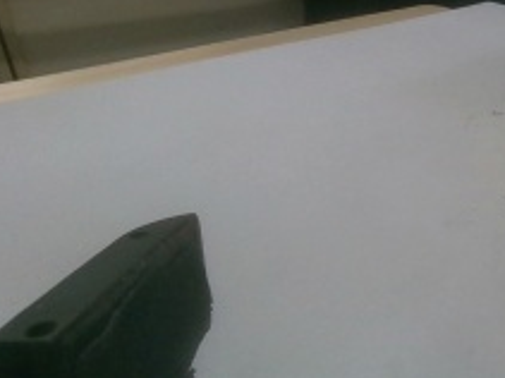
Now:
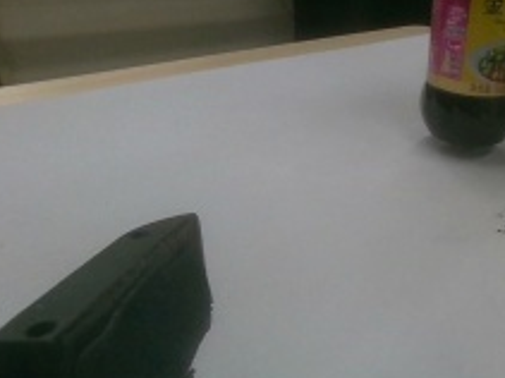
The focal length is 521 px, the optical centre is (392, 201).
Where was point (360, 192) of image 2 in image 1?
[369, 178]
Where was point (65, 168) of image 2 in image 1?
[75, 161]
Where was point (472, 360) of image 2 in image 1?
[483, 346]
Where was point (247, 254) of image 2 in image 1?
[256, 243]
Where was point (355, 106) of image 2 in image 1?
[363, 90]
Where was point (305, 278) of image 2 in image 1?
[313, 266]
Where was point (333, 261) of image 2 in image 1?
[342, 249]
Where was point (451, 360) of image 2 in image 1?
[461, 346]
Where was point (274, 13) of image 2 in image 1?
out of view
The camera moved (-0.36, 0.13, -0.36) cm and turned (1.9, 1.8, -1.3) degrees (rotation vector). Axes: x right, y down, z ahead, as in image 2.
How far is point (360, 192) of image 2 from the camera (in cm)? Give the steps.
Match in image 1: (369, 178)
Lens distortion: small
Without the rotation = (369, 178) rotated by (-1.9, -1.8, 1.3) degrees = (353, 195)
Disparity in x = 353 − 360 = -7 px, too small to triangulate
Depth by eye ≈ 29.7 cm
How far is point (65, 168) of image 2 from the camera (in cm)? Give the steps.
Match in image 1: (75, 161)
Lens distortion: small
Without the rotation = (75, 161) rotated by (-1.9, -1.8, 1.3) degrees = (54, 170)
Disparity in x = 54 − 65 = -11 px
Pixels from centre = 54 − 392 = -338 px
Depth = (focal length × move right − pixels from centre × move ahead) ÷ disparity = (521 × (-0.36) − (-338) × (-0.36)) ÷ (-11) = (-187.56 − 121.68) ÷ (-11) = -309.24 ÷ (-11) = 28.1 cm
